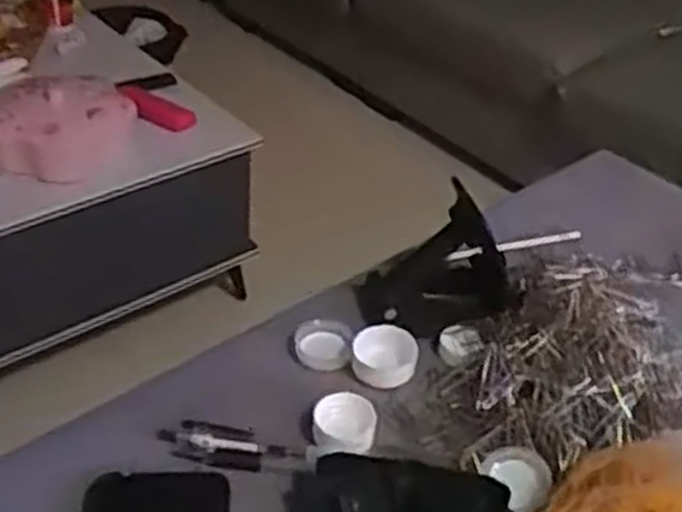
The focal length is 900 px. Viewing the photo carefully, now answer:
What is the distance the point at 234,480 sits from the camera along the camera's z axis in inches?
21.18

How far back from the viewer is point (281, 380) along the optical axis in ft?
2.01

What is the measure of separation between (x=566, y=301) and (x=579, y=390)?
0.08 metres

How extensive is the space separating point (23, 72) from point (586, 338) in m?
1.22

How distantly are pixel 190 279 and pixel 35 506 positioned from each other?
42.41 inches

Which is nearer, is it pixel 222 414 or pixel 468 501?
pixel 468 501

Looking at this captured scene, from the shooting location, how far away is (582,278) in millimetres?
638

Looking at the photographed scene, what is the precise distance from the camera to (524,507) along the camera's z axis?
534 mm

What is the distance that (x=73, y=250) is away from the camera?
135.6cm

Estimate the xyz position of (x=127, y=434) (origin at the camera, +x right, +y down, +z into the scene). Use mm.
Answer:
(-130, 109, 557)

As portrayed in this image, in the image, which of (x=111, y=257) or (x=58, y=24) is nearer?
(x=111, y=257)

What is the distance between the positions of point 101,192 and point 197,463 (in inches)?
35.91

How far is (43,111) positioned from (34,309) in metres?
0.31

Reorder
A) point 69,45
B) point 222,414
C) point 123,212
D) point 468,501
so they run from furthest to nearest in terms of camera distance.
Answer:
point 69,45, point 123,212, point 222,414, point 468,501

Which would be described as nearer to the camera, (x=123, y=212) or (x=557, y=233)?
(x=557, y=233)

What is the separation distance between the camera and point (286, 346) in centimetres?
63.1

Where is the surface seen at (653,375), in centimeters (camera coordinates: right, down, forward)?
(19.9, 7.6, 57.5)

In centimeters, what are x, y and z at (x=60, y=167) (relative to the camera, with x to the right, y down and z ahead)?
(-43.0, -13.6, 138.4)

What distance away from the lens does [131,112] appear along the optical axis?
1475 millimetres

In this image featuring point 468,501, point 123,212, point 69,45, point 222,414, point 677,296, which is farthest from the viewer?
point 69,45

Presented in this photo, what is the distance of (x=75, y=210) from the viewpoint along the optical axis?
4.403ft

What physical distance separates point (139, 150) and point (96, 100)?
0.346 ft

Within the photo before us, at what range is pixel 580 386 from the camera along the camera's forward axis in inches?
21.98
